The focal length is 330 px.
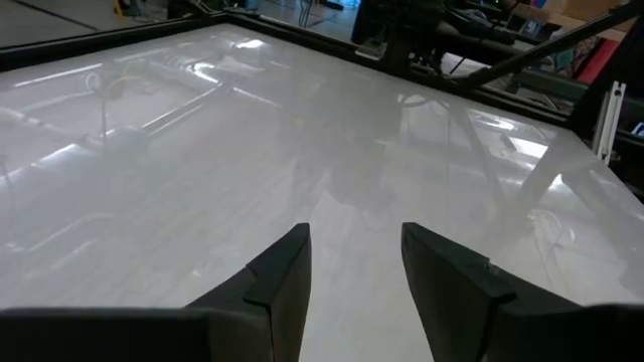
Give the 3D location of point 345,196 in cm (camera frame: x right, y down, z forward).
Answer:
(2.0, 1.2, 30.8)

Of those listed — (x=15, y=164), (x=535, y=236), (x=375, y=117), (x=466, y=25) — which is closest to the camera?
(x=15, y=164)

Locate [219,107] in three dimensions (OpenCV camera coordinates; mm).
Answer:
(-128, -94, 396)

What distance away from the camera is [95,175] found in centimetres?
26.0

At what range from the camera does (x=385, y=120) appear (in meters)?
0.474

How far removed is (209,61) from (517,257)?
19.07 inches

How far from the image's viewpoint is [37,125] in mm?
294

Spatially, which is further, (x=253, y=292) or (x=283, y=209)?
(x=283, y=209)

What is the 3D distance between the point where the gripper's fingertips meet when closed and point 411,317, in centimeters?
14.1

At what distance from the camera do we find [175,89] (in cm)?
40.6

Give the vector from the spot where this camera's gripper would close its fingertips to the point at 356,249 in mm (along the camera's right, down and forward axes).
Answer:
(15, 33, 147)

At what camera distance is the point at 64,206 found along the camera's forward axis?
23.0 centimetres

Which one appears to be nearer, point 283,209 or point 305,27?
point 283,209

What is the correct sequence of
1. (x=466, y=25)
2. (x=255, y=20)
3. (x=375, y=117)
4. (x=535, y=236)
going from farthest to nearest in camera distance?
(x=466, y=25) > (x=255, y=20) > (x=375, y=117) > (x=535, y=236)

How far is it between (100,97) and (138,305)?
273 millimetres

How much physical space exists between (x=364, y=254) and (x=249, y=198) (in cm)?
10.8

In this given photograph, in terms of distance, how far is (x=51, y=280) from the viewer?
0.615 ft

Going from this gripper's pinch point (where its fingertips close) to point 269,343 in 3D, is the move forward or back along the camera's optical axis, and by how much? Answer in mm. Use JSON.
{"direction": "back", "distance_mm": 50}

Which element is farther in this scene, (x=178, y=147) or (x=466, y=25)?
(x=466, y=25)

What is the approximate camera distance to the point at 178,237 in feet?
0.755

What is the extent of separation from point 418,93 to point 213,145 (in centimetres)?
42.3

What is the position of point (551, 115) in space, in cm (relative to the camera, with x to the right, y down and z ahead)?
(45.7, -13.9, 64.9)

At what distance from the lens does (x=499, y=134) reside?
0.538 meters

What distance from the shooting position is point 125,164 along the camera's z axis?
27.9cm

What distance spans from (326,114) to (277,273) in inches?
15.44

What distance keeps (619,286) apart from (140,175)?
1.417 ft

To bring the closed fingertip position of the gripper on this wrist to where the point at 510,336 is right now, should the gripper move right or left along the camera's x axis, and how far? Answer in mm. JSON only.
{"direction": "right", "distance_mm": 21}
